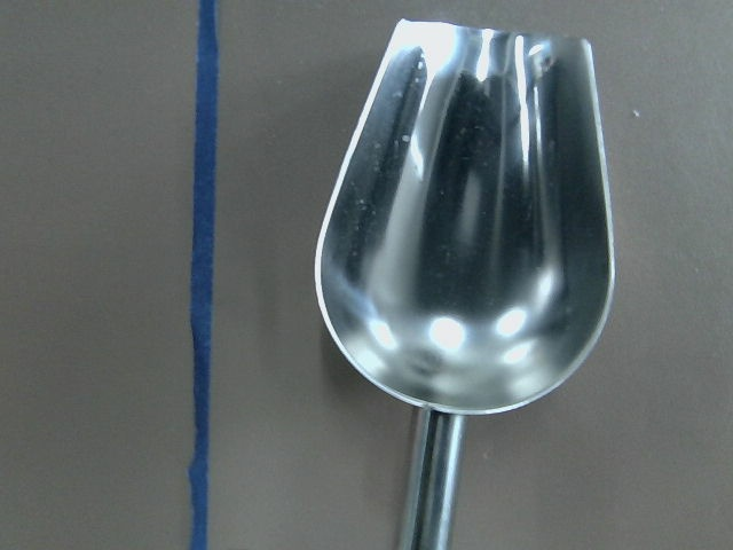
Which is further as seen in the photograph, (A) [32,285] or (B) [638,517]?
(A) [32,285]

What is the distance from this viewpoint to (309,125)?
0.732 ft

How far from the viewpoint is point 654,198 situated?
21.1 centimetres

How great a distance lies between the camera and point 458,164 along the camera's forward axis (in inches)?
8.16

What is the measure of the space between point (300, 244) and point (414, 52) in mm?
91

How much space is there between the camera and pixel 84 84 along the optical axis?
23.2cm

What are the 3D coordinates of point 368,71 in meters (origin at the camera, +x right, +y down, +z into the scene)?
(0.000, -0.084, 0.220)

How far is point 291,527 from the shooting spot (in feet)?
0.74

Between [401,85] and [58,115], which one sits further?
[58,115]

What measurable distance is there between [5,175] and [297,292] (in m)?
0.14

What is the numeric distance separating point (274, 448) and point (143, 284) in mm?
91

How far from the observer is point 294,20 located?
0.731 feet

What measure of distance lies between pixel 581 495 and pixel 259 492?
5.27 inches

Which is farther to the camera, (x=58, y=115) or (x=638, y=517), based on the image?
(x=58, y=115)

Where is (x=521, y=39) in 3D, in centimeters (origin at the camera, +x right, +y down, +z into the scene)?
(6.1, -9.3, 21.1)

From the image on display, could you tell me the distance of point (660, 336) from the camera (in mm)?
212

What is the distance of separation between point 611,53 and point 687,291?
0.328 feet

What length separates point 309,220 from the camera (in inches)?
8.80

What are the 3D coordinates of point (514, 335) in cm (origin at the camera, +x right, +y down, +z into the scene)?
(5.5, 2.3, 19.8)

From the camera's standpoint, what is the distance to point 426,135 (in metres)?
0.21

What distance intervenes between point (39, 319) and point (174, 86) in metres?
0.12
